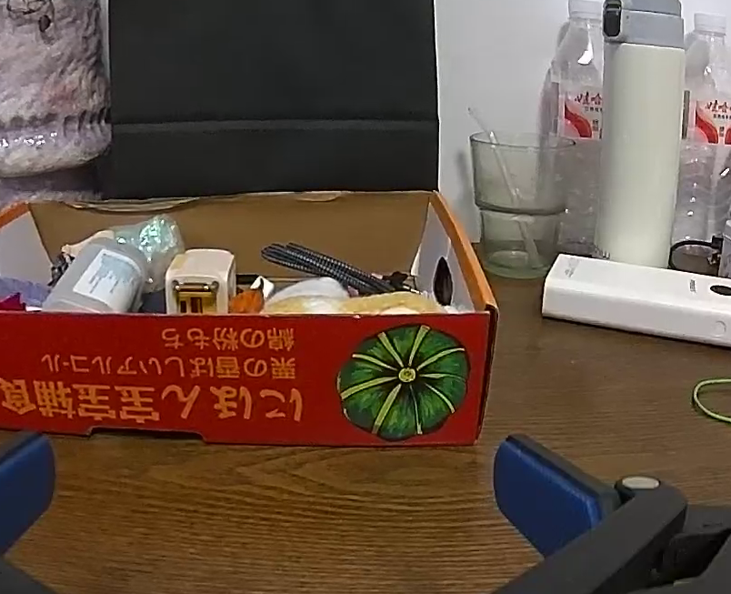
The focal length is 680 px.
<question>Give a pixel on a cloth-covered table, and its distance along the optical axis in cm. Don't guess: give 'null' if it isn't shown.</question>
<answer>null</answer>
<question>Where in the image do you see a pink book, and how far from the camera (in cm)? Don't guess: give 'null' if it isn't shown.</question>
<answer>null</answer>
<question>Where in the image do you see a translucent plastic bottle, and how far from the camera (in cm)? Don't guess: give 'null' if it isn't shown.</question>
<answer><99, 279>, 34.1 centimeters</answer>
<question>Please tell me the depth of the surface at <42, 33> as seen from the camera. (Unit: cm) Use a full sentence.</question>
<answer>The depth of the surface at <42, 33> is 46.2 centimeters.</answer>
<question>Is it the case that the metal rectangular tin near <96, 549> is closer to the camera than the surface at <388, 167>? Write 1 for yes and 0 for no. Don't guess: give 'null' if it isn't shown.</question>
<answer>null</answer>
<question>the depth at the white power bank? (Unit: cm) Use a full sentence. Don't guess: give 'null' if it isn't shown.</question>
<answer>Along the camera's viewing axis, the white power bank is 43.0 centimeters out.</answer>
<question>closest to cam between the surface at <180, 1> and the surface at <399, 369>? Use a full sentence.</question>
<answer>Measured from the camera, the closer of the surface at <180, 1> and the surface at <399, 369> is the surface at <399, 369>.</answer>
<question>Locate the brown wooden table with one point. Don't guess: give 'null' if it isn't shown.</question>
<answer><275, 497></answer>
